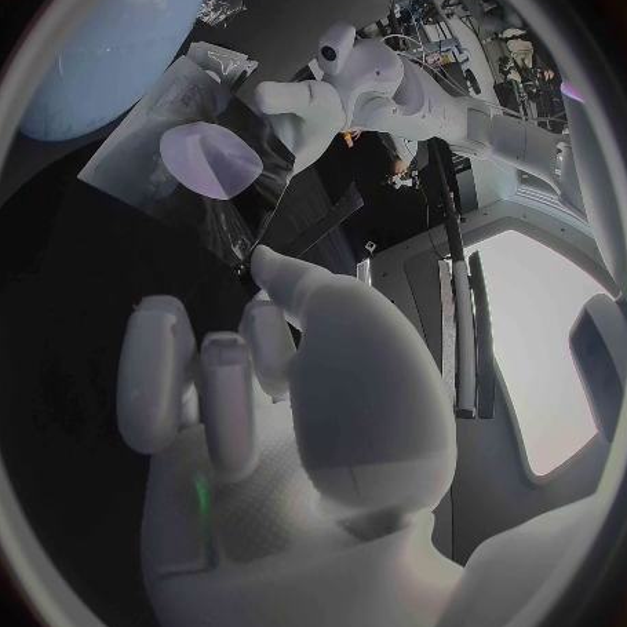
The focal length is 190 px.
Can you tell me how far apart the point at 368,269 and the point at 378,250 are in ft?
1.306

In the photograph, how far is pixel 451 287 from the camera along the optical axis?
45.9 centimetres

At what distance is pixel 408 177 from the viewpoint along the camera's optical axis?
1.538 m

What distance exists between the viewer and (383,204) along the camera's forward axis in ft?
8.006

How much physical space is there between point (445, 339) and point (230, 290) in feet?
2.591

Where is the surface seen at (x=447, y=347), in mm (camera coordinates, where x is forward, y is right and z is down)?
(406, 344, 70)

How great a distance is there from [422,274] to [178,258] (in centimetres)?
238.3

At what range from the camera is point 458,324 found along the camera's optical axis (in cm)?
41.8

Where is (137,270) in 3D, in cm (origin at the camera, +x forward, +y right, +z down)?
(40.2, -53.8, -10.7)

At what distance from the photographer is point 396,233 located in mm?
2628

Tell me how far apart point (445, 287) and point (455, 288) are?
0.098ft

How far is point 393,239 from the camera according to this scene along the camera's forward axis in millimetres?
2675

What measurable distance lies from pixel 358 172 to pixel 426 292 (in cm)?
155.0

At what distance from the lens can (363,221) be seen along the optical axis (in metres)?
2.610

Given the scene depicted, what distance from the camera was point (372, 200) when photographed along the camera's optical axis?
7.997ft

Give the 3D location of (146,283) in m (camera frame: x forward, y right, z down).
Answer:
(0.430, -0.518, -0.078)

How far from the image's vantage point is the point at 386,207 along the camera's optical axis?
2.453 metres
